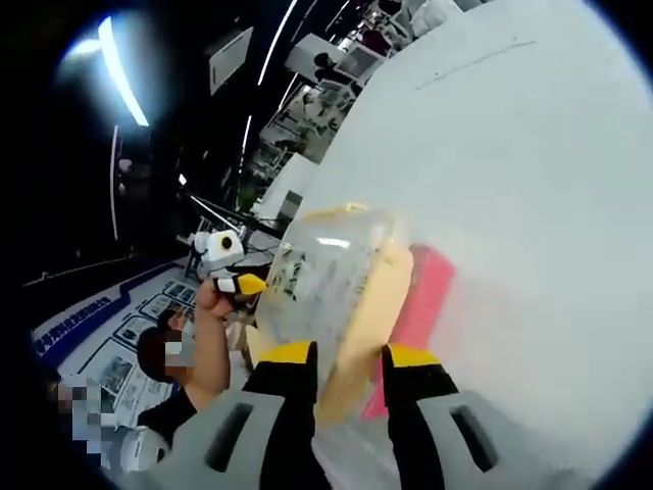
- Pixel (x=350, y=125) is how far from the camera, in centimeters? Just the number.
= 67.0
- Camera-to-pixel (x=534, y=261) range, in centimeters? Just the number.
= 10.9
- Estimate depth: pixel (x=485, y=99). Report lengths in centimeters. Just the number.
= 19.1
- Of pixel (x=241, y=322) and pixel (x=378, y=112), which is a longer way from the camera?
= pixel (x=241, y=322)
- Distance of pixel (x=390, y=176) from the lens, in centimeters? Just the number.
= 31.1
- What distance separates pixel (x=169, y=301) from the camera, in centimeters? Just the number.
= 224.7
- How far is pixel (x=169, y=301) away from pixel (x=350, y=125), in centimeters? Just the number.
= 326.3
